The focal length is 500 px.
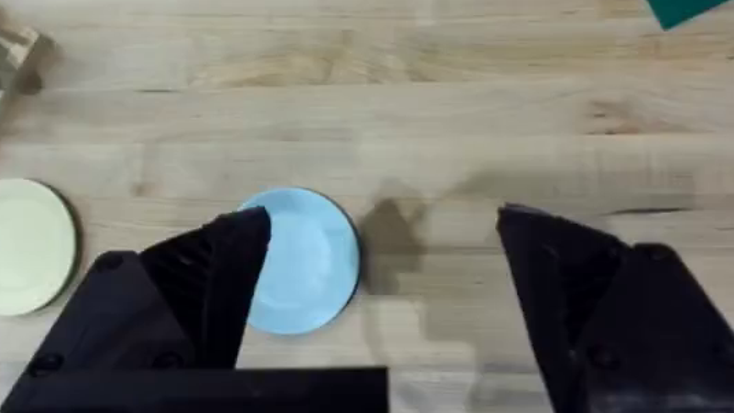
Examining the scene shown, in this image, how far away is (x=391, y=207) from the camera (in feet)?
1.30

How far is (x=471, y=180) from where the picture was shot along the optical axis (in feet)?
1.27

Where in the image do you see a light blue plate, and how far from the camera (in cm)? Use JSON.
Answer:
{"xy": [302, 260], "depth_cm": 39.8}

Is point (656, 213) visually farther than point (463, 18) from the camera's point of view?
No

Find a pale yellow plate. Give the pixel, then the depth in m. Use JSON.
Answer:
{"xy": [11, 246], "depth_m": 0.440}

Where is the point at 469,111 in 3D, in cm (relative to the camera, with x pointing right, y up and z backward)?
(8.1, 7.5, -38.9)

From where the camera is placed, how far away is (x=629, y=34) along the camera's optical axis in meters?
0.37

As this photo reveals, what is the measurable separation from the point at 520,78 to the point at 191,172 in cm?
27.7

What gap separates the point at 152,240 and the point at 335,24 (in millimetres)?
235

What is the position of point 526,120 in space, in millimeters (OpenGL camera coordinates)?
(123, 67, -383)

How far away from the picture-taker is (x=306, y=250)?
39.8 centimetres

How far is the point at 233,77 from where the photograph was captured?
0.42 metres

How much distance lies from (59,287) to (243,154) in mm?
193

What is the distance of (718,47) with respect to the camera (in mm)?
365

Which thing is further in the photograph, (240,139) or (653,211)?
(240,139)

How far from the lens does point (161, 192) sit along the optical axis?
0.42 m

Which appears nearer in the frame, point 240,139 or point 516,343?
point 516,343

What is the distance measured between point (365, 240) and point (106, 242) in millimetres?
220

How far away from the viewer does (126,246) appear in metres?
0.43
